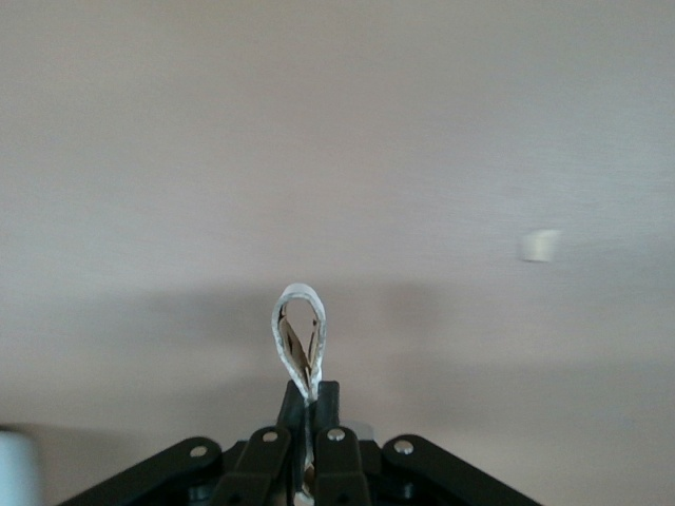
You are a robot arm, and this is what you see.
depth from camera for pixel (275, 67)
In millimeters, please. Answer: 225 mm
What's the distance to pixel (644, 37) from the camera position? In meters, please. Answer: 0.200 m
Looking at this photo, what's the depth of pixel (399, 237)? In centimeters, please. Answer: 21.6 cm
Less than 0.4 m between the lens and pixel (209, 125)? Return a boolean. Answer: true
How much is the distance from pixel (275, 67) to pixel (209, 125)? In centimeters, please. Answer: 4.9 cm
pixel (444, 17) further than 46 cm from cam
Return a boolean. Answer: false
